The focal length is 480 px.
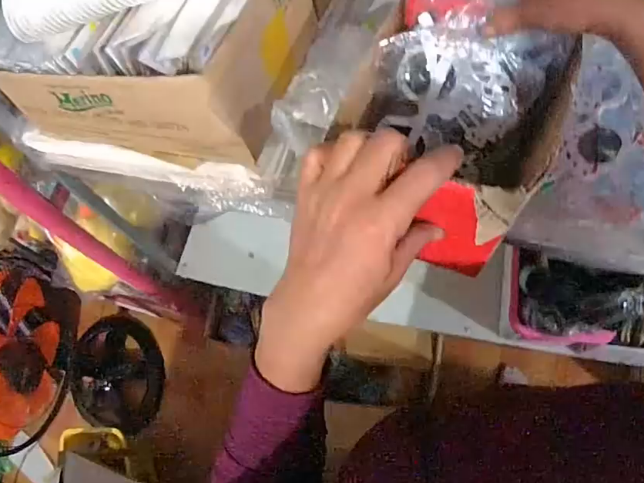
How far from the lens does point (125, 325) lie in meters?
1.52

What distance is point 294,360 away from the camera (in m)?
0.30

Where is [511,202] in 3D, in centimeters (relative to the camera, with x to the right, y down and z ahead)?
(10.8, -2.3, 25.7)

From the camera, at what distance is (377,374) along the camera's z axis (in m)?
1.05

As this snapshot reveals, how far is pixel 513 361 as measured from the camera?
1356 mm

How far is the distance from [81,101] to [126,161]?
103 millimetres

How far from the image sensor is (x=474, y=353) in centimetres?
143.8

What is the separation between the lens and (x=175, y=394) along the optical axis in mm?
1460

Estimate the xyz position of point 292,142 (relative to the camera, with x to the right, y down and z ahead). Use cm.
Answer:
(-2.6, -8.5, 40.4)

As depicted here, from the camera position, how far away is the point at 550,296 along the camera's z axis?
601 mm

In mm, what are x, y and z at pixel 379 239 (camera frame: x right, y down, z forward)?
(32, -1, 259)

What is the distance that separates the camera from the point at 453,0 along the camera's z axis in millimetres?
308

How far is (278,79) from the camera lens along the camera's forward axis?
15.26 inches
